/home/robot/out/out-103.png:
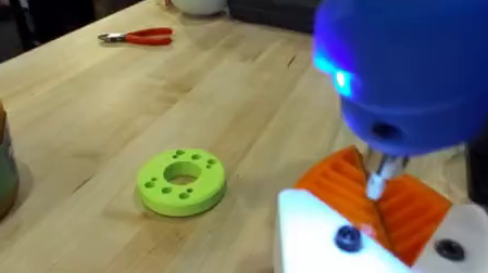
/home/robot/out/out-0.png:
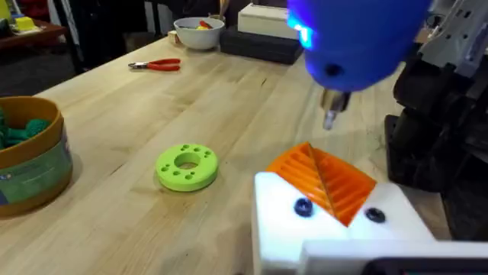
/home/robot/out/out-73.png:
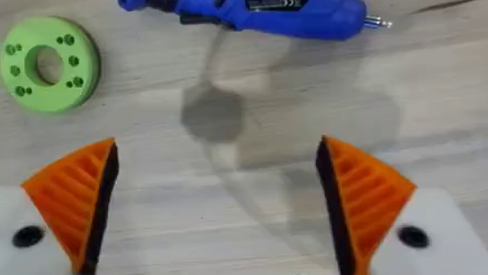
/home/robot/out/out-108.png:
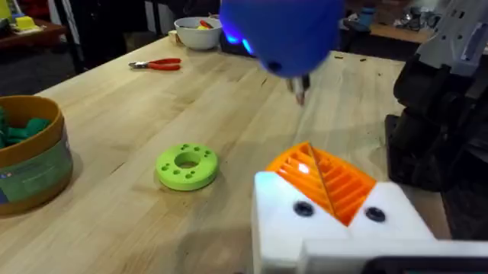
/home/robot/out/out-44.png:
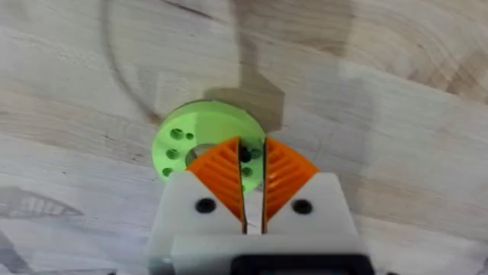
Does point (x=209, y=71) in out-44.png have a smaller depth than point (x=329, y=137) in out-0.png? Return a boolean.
true
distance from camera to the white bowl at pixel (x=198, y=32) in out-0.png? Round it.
roughly 79 cm
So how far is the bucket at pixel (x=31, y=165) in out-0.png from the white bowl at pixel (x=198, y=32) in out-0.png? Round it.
roughly 60 cm
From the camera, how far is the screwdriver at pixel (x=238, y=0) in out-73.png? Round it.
roughly 32 cm
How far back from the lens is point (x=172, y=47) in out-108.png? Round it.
roughly 88 cm
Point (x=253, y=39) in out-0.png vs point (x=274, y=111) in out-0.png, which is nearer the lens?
point (x=274, y=111) in out-0.png
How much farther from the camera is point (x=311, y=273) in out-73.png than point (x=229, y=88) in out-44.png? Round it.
21 cm
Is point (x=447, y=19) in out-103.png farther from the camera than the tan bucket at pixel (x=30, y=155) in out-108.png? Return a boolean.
false
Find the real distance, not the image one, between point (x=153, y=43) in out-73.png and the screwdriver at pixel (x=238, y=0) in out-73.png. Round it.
roughly 9 cm
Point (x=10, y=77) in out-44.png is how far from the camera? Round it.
roughly 19 cm
